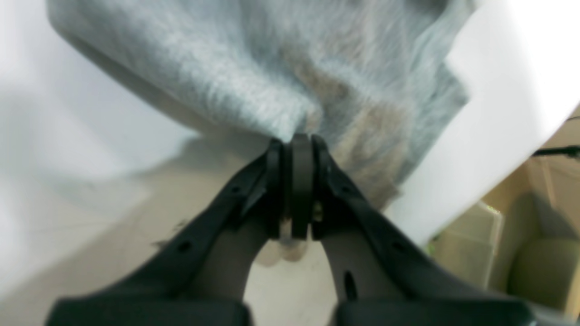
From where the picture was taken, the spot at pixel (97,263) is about 11.1 cm away.
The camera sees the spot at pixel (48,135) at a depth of 10.5 cm.
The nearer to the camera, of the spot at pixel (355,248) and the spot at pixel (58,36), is the spot at pixel (355,248).
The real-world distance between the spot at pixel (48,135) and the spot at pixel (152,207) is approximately 5.2 cm.
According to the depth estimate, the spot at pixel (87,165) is 11.0 cm from the camera.
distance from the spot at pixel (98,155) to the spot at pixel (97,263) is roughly 4.9 cm
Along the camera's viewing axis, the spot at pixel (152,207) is 11.8 cm out.
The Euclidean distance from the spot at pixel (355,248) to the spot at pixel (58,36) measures 15.0 cm.
